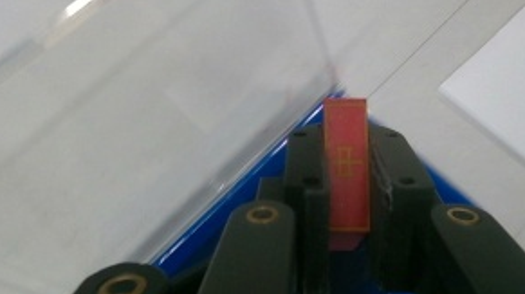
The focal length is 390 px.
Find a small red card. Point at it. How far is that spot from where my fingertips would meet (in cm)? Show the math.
Where the fingertips would meet: pixel (331, 177), depth ≈ 10.8 cm
Small red card: pixel (347, 172), depth ≈ 10.5 cm
Forward = object depth - fingertip depth = 10.5 - 10.8 = -0.3 cm
Right of the fingertips ≈ 0.4 cm
Down from the fingertips ≈ -0.1 cm
Distance = √(forward² + right² + down²) = √((-0.3)² + 0.4² + (-0.1)²) = 0.5 cm
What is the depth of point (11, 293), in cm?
16.6
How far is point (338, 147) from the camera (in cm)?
10.7
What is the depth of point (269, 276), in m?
0.063
